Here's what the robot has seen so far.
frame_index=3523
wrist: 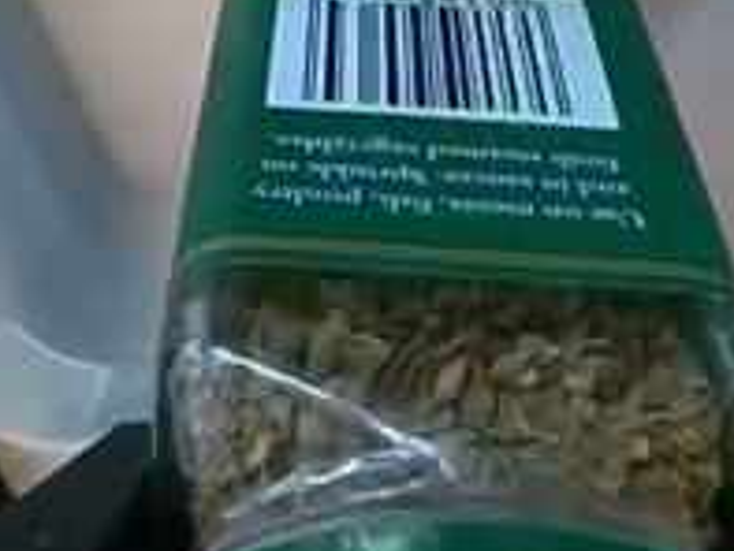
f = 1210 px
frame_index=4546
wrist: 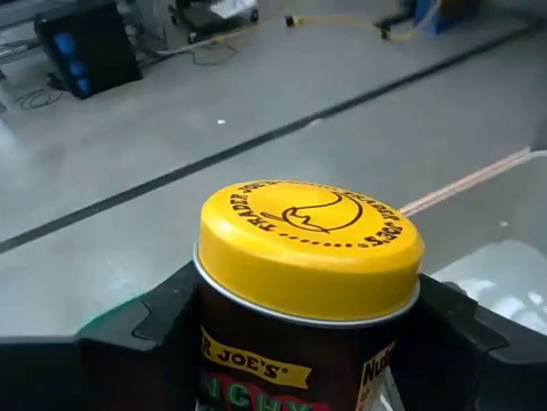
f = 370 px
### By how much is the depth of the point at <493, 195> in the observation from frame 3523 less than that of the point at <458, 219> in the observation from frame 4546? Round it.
0.16 m.

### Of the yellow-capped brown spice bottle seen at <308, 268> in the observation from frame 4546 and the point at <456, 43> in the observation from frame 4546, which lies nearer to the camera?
The yellow-capped brown spice bottle seen at <308, 268> in the observation from frame 4546.

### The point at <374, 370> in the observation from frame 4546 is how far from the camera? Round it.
0.08 m.

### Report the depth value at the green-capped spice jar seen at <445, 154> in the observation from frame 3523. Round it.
0.10 m.

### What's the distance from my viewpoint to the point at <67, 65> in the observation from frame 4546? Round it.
2.22 m.

